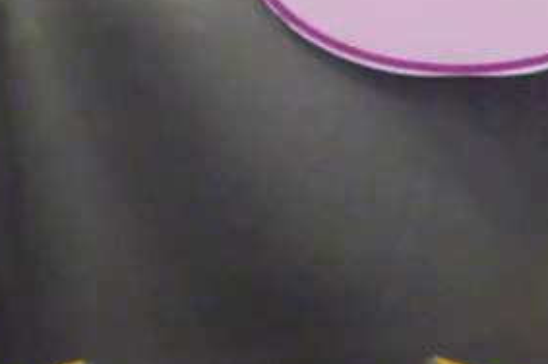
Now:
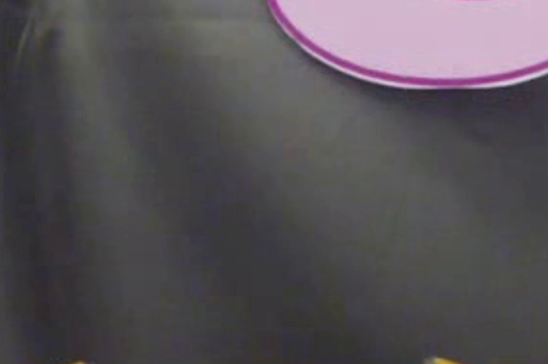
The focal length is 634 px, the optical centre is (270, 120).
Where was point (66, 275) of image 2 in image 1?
[24, 287]
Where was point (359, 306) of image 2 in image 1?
[352, 317]
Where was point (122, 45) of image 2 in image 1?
[81, 24]
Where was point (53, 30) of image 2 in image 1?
[1, 7]
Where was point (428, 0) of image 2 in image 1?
out of view
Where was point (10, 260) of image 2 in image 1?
out of view
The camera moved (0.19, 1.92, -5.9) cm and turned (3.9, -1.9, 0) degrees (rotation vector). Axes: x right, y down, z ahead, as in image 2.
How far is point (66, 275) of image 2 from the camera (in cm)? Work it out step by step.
Same point in image 1: (24, 287)
Lens distortion: too large to triangulate
Depth ≈ 41.5 cm
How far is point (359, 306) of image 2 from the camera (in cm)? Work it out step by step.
Same point in image 1: (352, 317)
Lens distortion: too large to triangulate
Depth ≈ 44.2 cm
